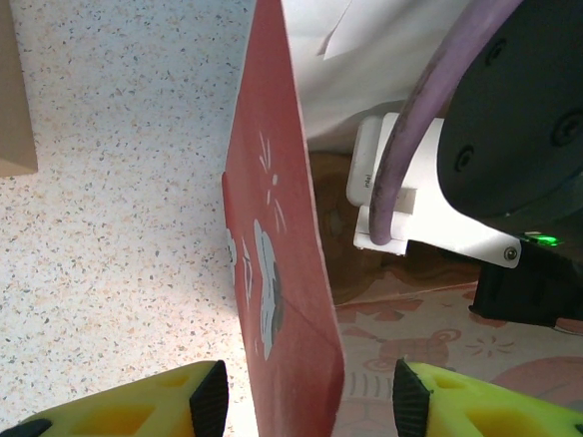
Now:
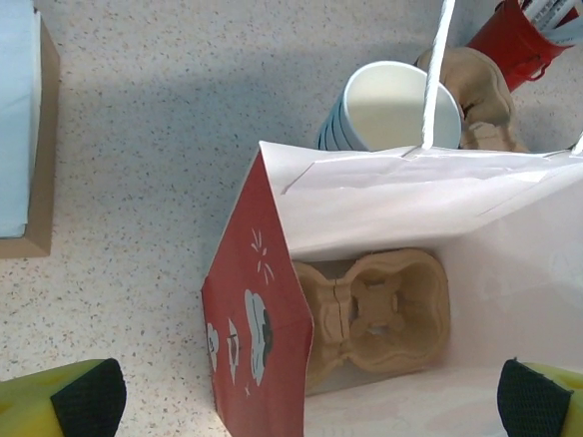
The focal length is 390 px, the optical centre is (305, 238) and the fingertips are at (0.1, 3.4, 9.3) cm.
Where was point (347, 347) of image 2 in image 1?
[390, 259]
